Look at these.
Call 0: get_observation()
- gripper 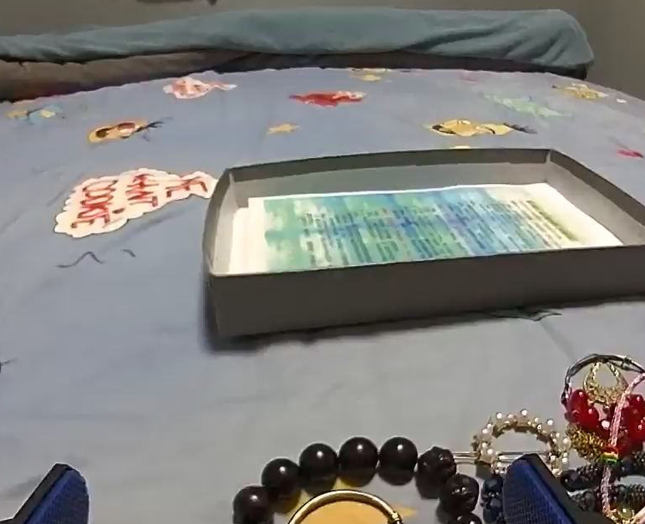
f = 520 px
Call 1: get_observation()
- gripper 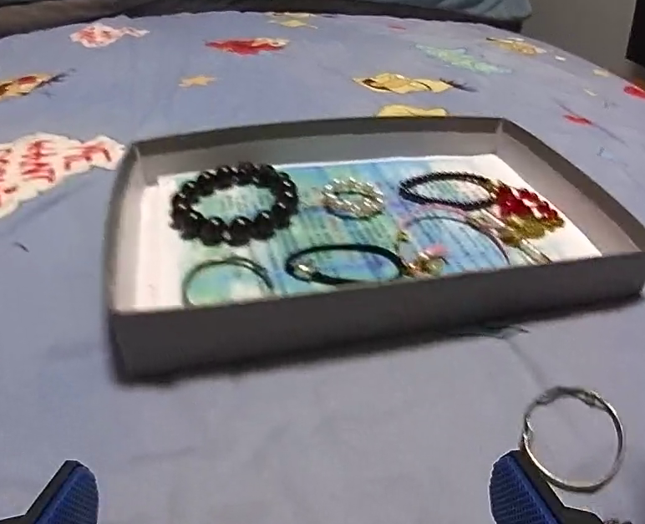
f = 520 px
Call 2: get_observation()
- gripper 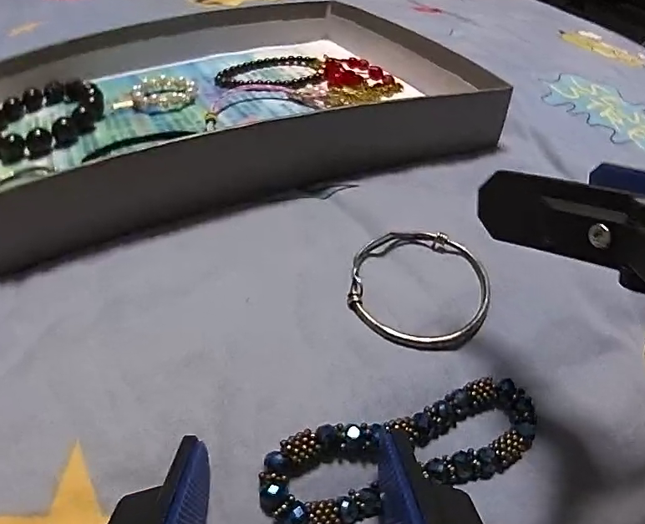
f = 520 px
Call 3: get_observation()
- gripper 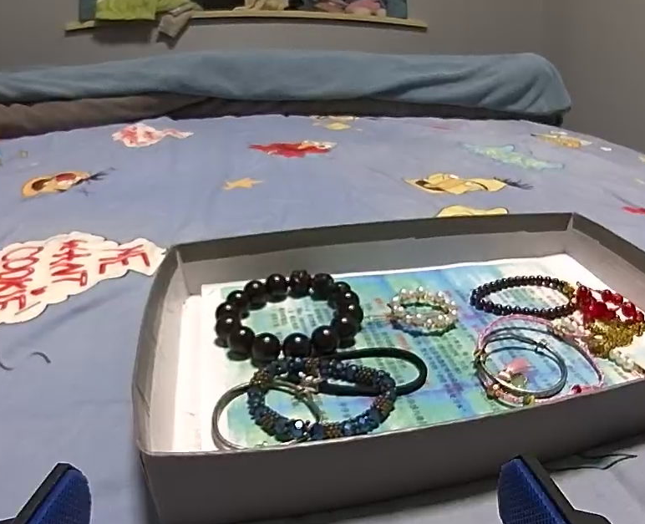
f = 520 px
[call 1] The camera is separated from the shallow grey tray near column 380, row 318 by 8.7 inches.
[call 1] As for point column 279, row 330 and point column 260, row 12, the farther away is point column 260, row 12.
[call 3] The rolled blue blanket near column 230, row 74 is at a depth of 43.7 inches.
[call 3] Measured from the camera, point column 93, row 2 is 74.9 inches away.
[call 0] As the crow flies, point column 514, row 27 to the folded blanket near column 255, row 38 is 26.5 inches.
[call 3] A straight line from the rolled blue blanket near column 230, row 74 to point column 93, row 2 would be 52.6 inches long.
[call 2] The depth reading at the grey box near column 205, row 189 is 7.6 inches.
